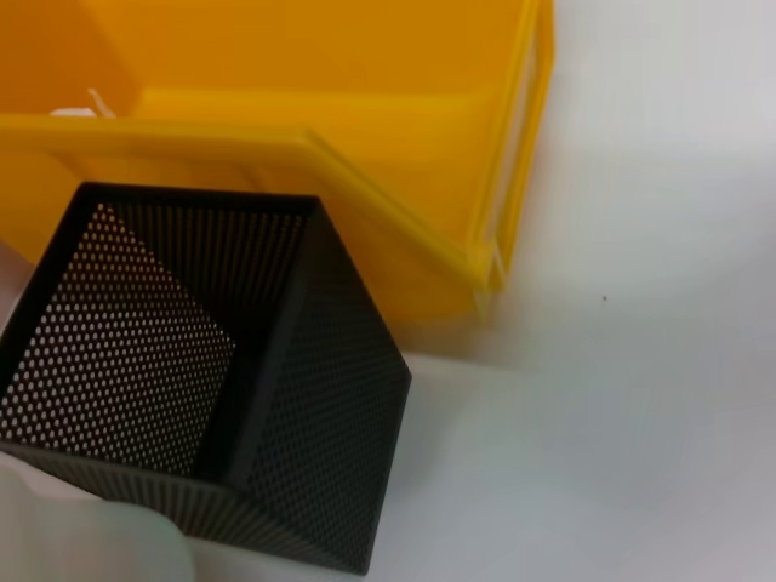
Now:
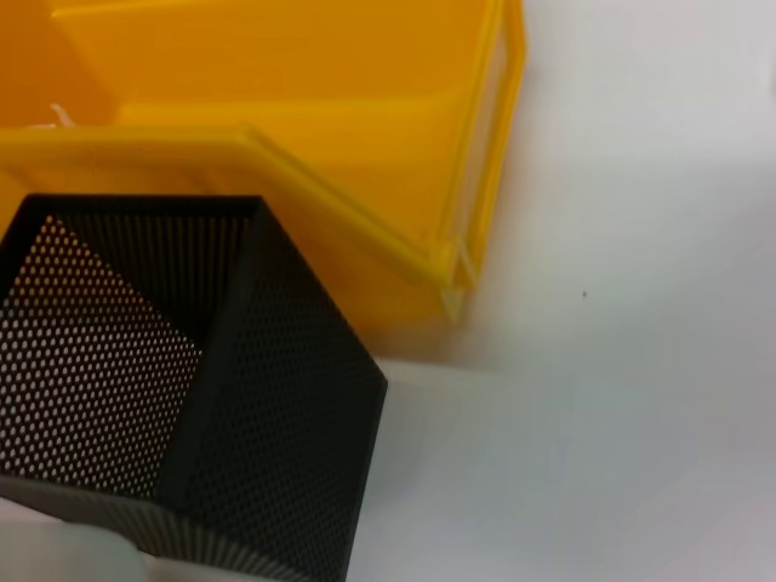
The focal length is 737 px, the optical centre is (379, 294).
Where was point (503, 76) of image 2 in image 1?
[534, 82]
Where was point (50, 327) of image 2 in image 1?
[98, 313]
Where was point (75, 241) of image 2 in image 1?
[123, 229]
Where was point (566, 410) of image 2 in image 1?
[586, 409]
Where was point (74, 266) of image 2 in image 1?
[121, 252]
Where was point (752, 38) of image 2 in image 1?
[772, 54]
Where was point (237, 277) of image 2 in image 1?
[295, 273]
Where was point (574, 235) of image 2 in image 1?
[595, 239]
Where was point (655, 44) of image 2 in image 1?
[677, 55]
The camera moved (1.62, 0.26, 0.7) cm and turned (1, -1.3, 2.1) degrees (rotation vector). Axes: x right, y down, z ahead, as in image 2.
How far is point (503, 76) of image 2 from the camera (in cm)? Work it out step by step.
In image 1: (534, 82)
Lens distortion: small
Without the rotation = (534, 82) rotated by (-1, 1.3, -2.1) degrees = (543, 89)
Parallax in x = 543 - 503 = 40 px
Pixels from centre = 543 - 379 = 164 px
Depth = (focal length · move right - pixels from centre · move ahead) / parallax = (737 · 1.62 - 164 · 0.7) / 40 = (1193.94 - 114.8) / 40 = 1079.14 / 40 = 27.0 cm
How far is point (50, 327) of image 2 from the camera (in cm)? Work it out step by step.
In image 1: (98, 313)
Lens distortion: small
Without the rotation = (98, 313) rotated by (-1, 1.3, -2.1) degrees = (118, 336)
Parallax in x = 118 - 50 = 68 px
Pixels from centre = 118 - 379 = -261 px
Depth = (focal length · move right - pixels from centre · move ahead) / parallax = (737 · 1.62 - (-261) · 0.7) / 68 = (1193.94 - (-182.7)) / 68 = 1376.64 / 68 = 20.2 cm
